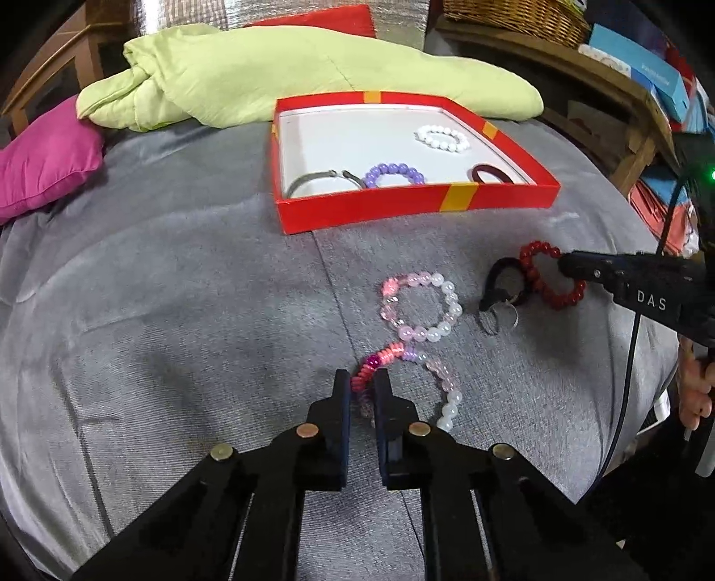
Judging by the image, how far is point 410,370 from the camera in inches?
5.34

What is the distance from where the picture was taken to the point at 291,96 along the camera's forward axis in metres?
0.304

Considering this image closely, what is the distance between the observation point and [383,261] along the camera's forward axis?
17.2cm

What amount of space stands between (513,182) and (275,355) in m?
0.277

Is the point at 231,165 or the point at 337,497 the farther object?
the point at 231,165

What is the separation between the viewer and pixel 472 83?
0.323 m

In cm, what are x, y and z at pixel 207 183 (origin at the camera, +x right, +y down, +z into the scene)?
(-15.3, -12.5, 22.9)

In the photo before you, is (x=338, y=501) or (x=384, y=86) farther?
(x=384, y=86)

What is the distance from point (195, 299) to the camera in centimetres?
15.4

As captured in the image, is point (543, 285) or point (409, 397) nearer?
point (409, 397)

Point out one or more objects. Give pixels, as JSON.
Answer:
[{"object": "small silver ring", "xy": [497, 319]}, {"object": "black hair tie", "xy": [501, 281]}]

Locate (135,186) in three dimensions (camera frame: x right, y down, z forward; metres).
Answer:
(-0.294, -0.160, 0.248)

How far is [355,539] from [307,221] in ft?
0.630

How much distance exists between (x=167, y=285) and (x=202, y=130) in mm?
319

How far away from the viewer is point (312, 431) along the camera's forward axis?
0.079m

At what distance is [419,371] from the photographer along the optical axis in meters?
0.136

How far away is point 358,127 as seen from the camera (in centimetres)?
28.0

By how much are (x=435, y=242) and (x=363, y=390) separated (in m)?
0.112
